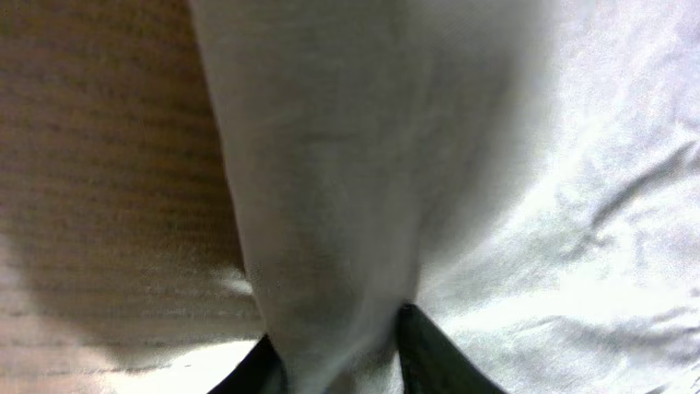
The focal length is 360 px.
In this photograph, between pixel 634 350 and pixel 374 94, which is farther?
pixel 634 350

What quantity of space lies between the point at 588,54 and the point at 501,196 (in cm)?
4.0

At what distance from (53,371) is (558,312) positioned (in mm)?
138

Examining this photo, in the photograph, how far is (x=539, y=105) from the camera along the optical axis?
0.086m

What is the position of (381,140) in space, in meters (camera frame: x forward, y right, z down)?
(0.077, 0.006, -0.012)

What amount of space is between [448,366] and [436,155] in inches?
1.76

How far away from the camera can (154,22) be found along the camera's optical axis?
0.065m

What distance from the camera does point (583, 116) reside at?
0.302 feet

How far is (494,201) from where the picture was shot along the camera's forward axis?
9.2cm

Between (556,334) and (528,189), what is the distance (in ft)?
0.191

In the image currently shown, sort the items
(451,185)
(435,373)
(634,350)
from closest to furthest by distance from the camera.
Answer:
(435,373), (451,185), (634,350)

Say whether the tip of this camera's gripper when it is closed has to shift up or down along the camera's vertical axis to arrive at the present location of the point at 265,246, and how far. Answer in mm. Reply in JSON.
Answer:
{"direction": "up", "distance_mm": 23}

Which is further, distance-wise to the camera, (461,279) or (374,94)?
(461,279)

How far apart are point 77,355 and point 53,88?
57mm

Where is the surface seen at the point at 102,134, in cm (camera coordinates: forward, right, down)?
(6.7, -4.8, -1.2)

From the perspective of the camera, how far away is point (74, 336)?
76 millimetres

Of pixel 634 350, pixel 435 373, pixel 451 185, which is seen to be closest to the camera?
pixel 435 373

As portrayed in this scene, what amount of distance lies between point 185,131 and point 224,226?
0.072 feet

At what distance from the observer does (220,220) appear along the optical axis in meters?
0.079

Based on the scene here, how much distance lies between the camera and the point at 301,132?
0.072m

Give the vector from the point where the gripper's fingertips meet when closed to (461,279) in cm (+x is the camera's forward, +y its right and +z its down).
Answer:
(0.2, 3.1, -1.1)

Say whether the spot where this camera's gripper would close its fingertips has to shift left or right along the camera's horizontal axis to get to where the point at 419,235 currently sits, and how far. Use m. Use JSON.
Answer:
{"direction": "right", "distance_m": 0.018}

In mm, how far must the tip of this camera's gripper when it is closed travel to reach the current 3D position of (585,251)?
75

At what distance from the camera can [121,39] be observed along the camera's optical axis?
6.4 centimetres

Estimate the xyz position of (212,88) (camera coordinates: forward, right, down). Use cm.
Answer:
(7.0, -2.8, -2.2)

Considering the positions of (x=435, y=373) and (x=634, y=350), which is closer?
(x=435, y=373)

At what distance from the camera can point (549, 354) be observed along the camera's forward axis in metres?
0.121
